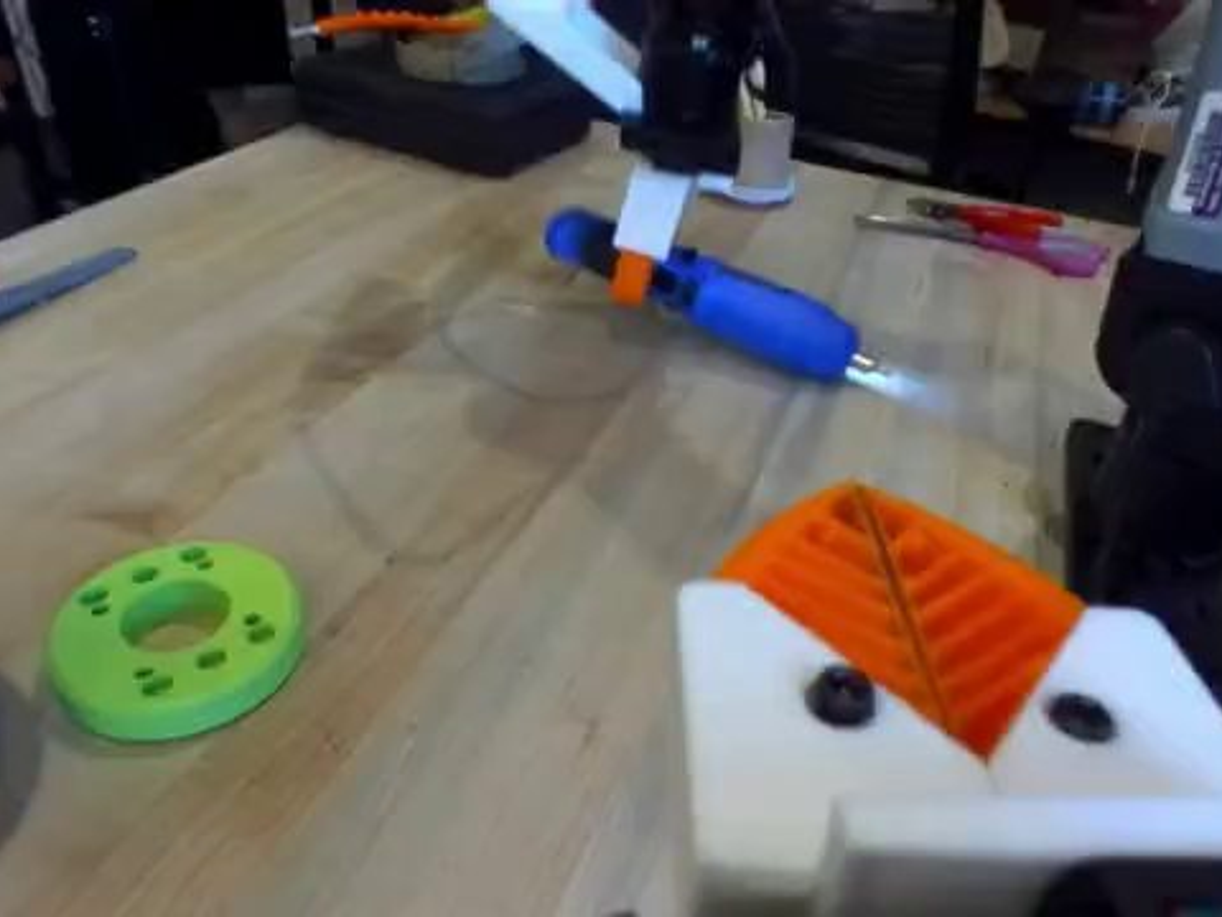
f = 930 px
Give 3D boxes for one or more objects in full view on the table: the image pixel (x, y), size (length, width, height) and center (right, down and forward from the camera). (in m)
- green plastic disc: [176, 640], [0.087, 0.082, 0.019], [-0.162, 0.070, 0.355] m

